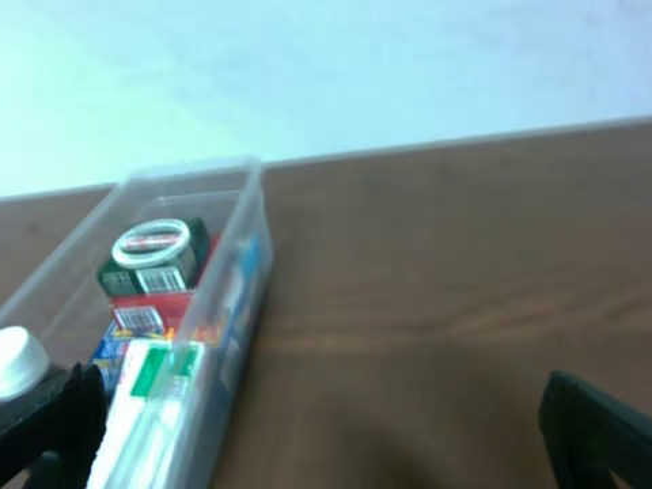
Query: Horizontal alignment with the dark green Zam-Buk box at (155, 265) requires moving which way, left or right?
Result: Confirmed: left.
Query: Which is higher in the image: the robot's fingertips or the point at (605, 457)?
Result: The robot's fingertips are higher in the image.
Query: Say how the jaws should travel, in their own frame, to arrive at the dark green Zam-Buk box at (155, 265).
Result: It's 112mm left, 64mm down and 188mm forward in the gripper's frame.
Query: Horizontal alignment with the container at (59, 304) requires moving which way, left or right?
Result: Confirmed: left.
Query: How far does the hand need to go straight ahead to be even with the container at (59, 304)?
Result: 187mm ahead.
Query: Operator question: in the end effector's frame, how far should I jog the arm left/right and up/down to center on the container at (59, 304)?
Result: The sideways and vertical offset from the gripper's axis to the container at (59, 304) is 185mm left and 96mm down.
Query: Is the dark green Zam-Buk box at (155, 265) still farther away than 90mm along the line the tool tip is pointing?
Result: Yes
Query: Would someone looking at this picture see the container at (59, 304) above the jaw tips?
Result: Yes.
